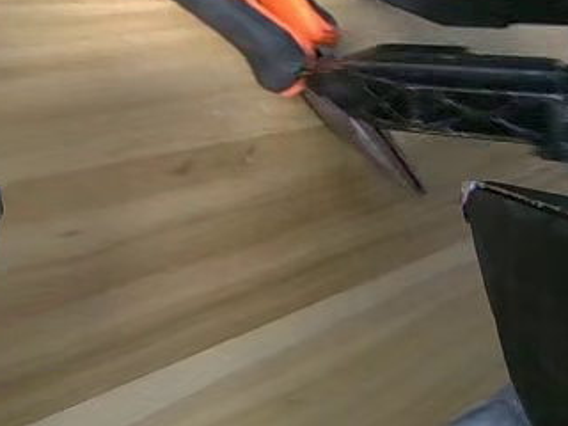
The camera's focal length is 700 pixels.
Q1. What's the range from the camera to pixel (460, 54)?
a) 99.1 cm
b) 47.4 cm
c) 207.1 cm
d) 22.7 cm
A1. d

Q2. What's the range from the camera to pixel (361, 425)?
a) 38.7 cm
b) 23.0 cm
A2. b

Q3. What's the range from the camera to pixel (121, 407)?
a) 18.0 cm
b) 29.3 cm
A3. a

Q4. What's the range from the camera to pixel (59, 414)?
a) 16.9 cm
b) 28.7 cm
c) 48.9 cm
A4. a

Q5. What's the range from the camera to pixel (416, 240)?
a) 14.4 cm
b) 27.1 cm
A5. b

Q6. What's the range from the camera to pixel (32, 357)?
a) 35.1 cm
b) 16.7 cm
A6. b

